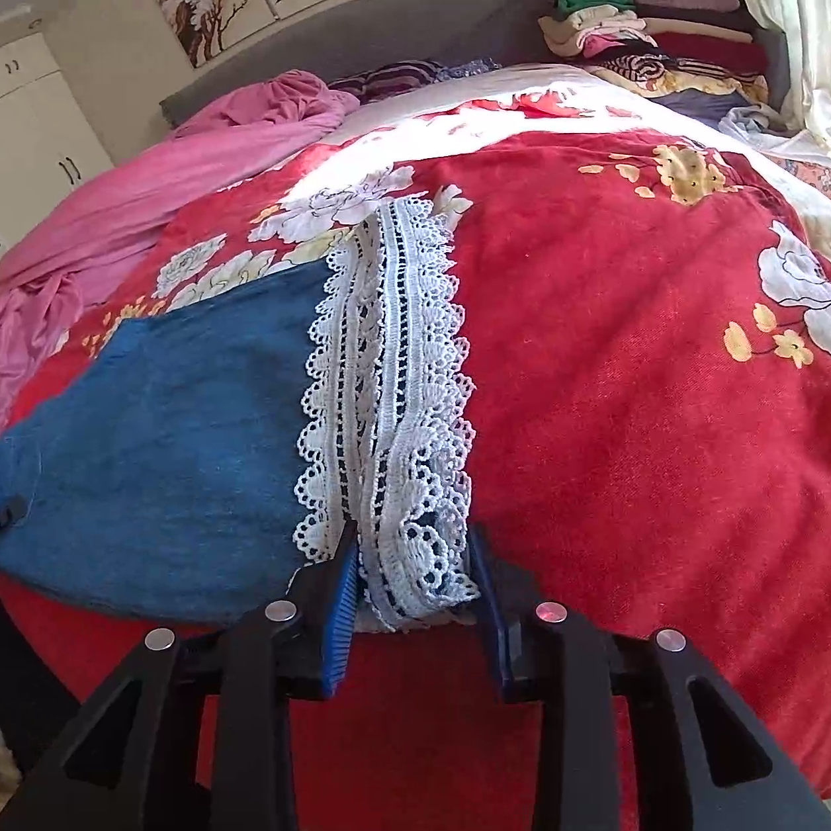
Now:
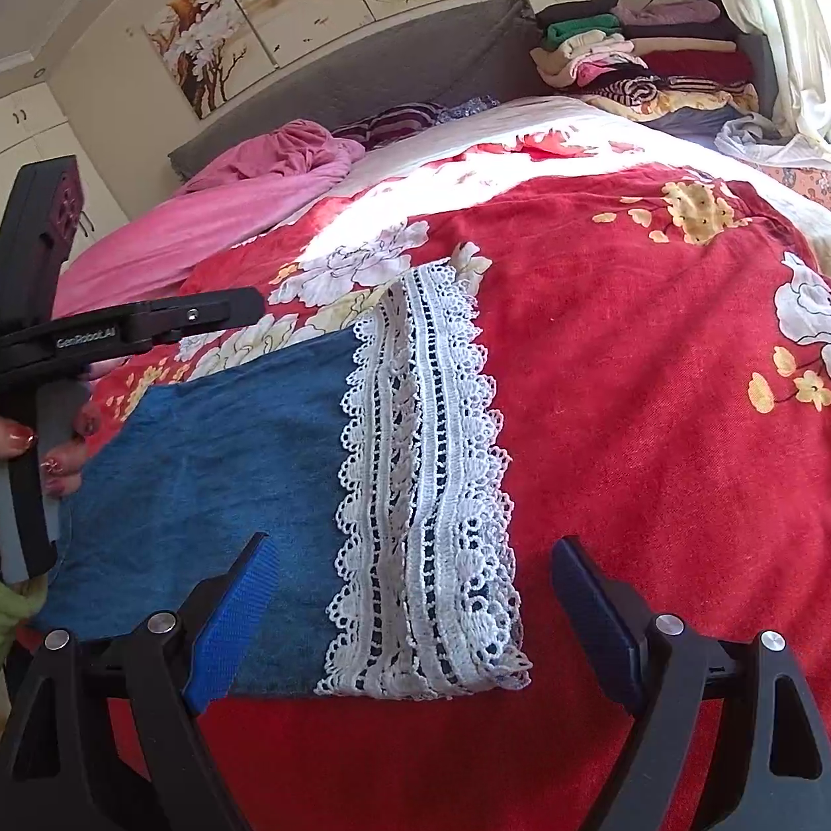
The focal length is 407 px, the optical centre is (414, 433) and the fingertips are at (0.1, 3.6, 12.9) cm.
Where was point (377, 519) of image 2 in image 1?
[344, 450]
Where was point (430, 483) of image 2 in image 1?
[389, 413]
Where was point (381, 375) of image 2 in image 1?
[350, 304]
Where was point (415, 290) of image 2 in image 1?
[389, 222]
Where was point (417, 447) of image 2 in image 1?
[378, 375]
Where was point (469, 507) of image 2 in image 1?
[421, 436]
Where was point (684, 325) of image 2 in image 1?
[663, 271]
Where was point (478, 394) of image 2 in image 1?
[442, 320]
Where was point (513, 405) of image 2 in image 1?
[482, 334]
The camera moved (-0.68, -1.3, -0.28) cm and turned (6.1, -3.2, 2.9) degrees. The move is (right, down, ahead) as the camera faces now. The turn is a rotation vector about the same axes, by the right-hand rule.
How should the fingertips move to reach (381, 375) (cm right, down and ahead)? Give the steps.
Same point in image 1: (350, 304)
Lens distortion: too large to triangulate
Depth ≈ 19.0 cm
Right of the camera = (x - centre x) * depth / focal length = (381 - 414) * 19.0 / 407 = -1.5 cm
Down from the camera = (y - centre y) * depth / focal length = (375 - 433) * 19.0 / 407 = -2.7 cm
From the fingertips = (right, down, depth) - fingertips = (-1.5, -2.7, 19.0) - (0.1, 3.6, 12.9) = (-1.6, -6.3, 6.1) cm
If I closed now, would that point be between the fingertips? no
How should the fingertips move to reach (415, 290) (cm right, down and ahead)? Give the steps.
Same point in image 1: (389, 222)
Lens distortion: too large to triangulate
Depth ≈ 20.1 cm
Right of the camera ≈ 0.0 cm
Down from the camera ≈ -7.3 cm
From the fingertips = (right, down, depth) - fingertips = (0.0, -7.3, 20.1) - (0.1, 3.6, 12.9) = (-0.1, -10.9, 7.2) cm
If I closed now, would that point be between the fingertips? no
